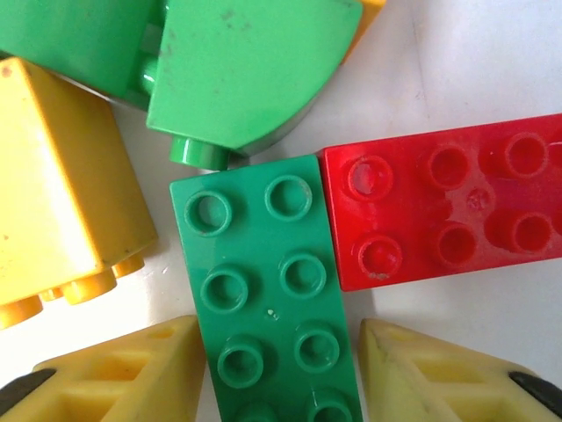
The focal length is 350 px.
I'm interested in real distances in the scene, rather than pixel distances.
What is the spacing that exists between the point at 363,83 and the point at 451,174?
0.033 m

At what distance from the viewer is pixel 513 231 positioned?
0.234 feet

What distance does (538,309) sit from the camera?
0.316 ft

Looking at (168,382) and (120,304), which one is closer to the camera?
(168,382)

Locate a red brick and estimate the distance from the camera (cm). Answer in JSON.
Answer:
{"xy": [439, 212], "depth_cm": 7.2}

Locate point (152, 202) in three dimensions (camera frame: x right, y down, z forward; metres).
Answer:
(-0.033, -0.002, 0.090)

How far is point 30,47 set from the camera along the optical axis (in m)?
0.059

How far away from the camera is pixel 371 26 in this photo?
87mm

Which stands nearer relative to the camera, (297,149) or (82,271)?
(82,271)

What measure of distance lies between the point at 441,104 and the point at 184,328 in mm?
86

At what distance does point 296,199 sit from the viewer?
0.072 m

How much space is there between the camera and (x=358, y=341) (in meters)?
0.094

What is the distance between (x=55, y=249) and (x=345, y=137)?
69 mm

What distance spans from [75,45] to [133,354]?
0.061 metres

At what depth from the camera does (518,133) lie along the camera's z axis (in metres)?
0.071

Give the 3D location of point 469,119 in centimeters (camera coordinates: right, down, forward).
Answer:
(5.0, -2.4, 9.0)

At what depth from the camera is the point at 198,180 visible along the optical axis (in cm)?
7.1

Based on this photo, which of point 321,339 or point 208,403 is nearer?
point 321,339

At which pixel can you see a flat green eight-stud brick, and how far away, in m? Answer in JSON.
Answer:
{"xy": [264, 291], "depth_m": 0.073}
